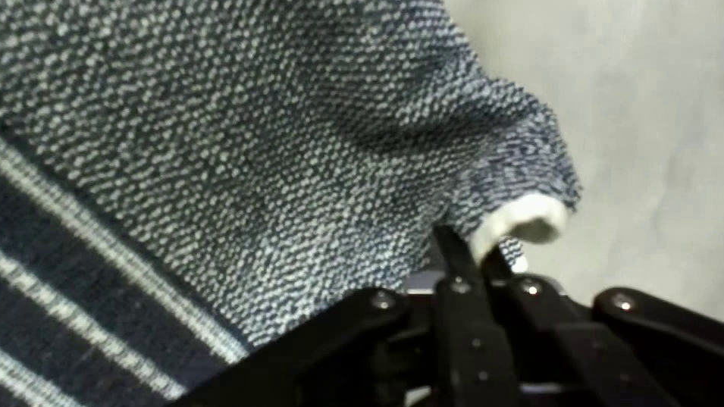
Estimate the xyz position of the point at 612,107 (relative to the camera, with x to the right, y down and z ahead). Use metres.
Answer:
(0.123, -0.047, 0.271)

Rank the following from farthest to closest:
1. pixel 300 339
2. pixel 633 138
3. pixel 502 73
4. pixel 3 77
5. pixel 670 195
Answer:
pixel 670 195, pixel 633 138, pixel 502 73, pixel 3 77, pixel 300 339

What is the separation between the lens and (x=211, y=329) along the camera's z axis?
6.91 inches

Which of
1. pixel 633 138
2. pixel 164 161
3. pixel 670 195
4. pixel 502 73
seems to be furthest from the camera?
pixel 670 195

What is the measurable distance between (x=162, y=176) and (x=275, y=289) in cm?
5.0

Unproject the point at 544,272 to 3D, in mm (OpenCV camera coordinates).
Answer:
(92, 35, 278)

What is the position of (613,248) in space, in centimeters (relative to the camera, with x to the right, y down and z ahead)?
(13.5, 2.4, 29.6)

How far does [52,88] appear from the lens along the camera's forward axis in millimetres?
144

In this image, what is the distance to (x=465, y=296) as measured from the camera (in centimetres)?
12.4

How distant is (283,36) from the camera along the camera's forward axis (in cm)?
15.8

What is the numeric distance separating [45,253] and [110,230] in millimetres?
17

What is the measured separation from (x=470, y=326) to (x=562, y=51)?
18.6cm

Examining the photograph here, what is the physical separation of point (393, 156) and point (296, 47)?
0.149 feet

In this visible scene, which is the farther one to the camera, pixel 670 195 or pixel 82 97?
pixel 670 195

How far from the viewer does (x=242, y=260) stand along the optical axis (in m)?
0.177

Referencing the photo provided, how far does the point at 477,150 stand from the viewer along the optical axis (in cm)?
17.6

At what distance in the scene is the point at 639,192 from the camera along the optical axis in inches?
11.64

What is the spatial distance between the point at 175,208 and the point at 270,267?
0.114ft

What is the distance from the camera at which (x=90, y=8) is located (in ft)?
0.465

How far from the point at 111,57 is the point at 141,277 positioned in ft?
0.207

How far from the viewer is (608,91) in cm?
26.8

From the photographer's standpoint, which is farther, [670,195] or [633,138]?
[670,195]

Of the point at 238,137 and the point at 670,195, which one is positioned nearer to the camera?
the point at 238,137
